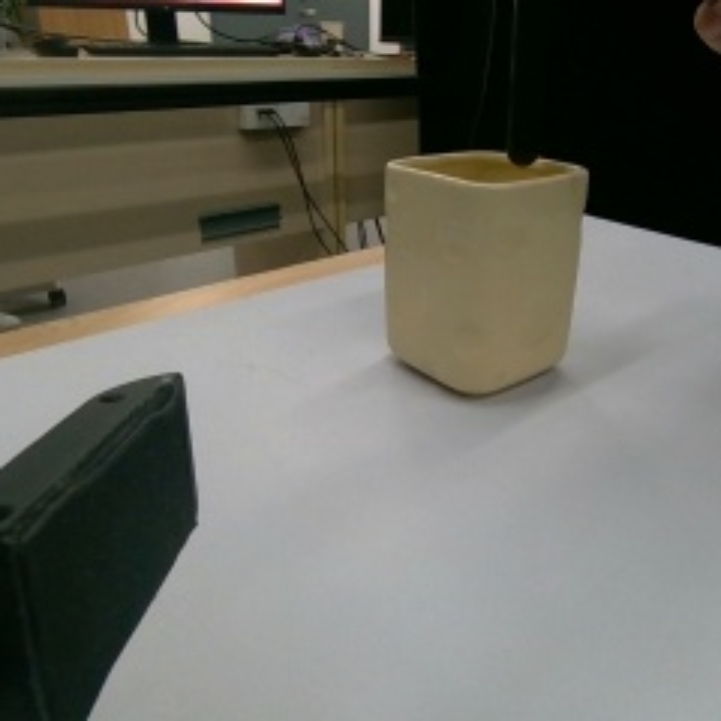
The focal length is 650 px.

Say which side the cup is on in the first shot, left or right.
right
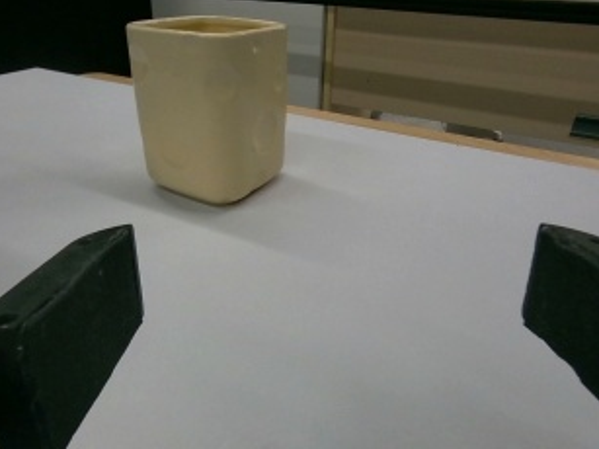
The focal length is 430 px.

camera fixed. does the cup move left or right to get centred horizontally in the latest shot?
right
